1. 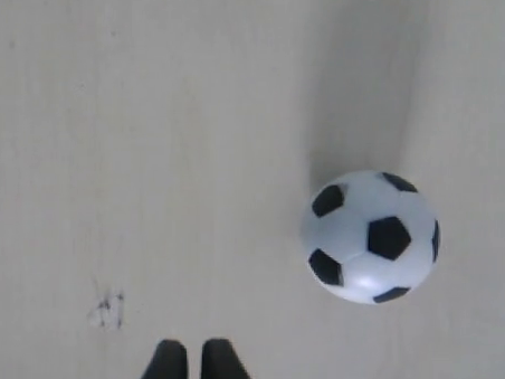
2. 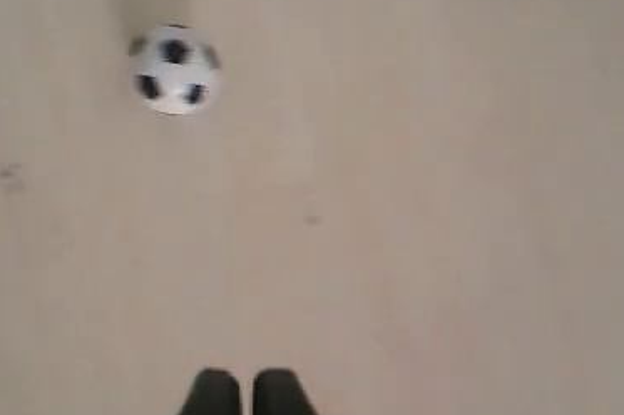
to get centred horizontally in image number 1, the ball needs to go left.
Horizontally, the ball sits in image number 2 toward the left.
